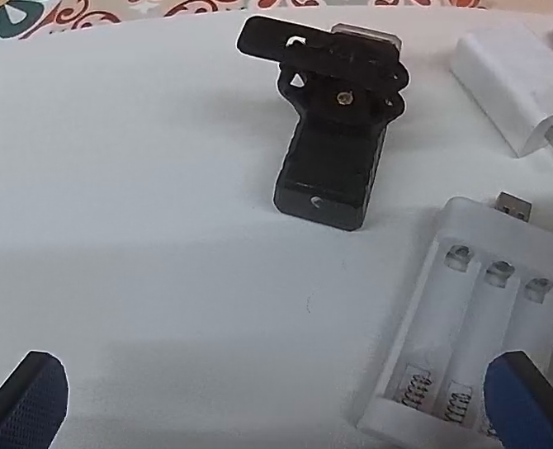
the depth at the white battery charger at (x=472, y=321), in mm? 139 mm
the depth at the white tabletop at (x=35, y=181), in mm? 173 mm
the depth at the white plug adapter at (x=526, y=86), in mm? 158 mm
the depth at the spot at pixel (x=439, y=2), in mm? 208 mm
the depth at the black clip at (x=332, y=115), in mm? 148 mm
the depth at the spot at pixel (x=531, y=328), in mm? 137 mm
